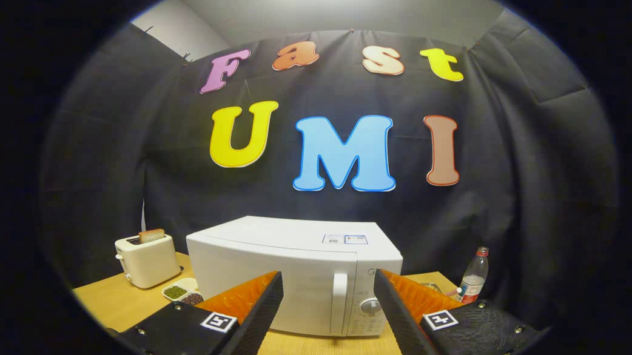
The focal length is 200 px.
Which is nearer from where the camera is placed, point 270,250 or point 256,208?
point 270,250

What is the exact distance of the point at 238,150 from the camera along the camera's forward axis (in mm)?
743

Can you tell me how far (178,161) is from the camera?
75.7 centimetres

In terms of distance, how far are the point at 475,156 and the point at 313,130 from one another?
62.6 cm

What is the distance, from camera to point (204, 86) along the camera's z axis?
0.83 metres

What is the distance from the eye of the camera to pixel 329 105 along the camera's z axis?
713mm

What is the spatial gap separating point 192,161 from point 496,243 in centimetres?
128.6

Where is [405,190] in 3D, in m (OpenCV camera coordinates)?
(0.302, 0.046, 0.624)

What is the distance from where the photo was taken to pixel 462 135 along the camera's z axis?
1.956ft

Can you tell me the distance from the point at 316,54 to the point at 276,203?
786 mm

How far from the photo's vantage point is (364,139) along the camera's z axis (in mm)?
670

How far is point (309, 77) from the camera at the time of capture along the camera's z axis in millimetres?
749

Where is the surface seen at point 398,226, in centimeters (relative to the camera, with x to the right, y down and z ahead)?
(28.1, 18.9, 61.3)

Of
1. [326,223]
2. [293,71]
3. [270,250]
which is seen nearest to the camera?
[270,250]

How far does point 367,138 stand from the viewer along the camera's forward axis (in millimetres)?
668

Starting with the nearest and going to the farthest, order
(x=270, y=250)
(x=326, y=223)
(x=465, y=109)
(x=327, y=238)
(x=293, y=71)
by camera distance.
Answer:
(x=270, y=250) < (x=327, y=238) < (x=326, y=223) < (x=465, y=109) < (x=293, y=71)

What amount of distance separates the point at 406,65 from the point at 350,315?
101.1 centimetres

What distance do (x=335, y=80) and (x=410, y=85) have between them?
0.30 meters

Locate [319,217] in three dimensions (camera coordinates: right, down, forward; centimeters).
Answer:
(1.3, 15.9, 67.2)

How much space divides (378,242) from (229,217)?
59.9 centimetres

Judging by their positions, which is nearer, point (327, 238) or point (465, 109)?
point (327, 238)

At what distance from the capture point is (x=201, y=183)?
0.74m

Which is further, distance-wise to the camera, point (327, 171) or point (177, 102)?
point (177, 102)
